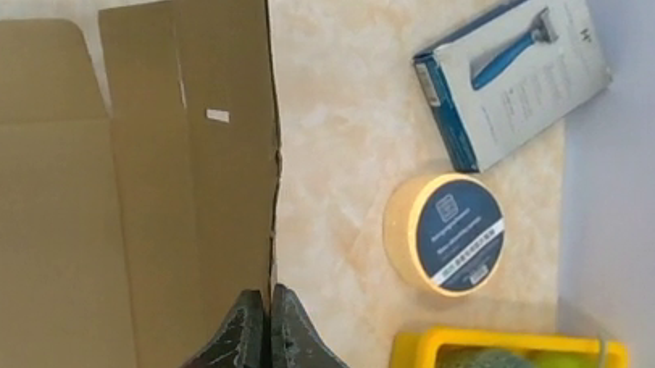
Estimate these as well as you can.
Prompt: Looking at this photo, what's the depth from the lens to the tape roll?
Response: Roughly 52.4 cm.

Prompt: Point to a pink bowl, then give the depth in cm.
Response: I don't see a pink bowl.

